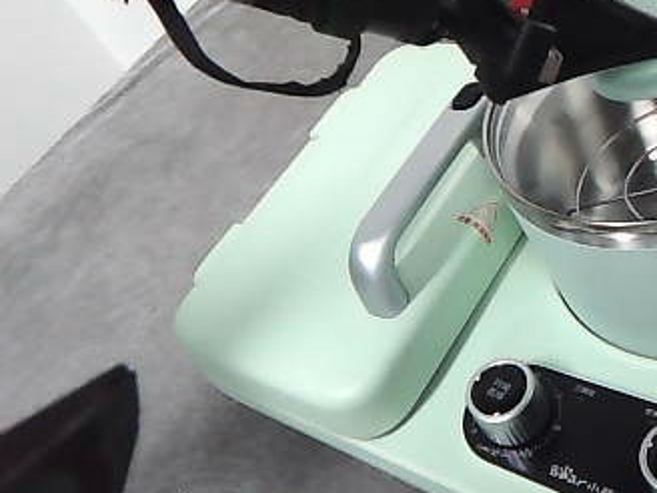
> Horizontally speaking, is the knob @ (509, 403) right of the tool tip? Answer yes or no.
Yes
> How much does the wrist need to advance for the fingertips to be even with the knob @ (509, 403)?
22.6 centimetres
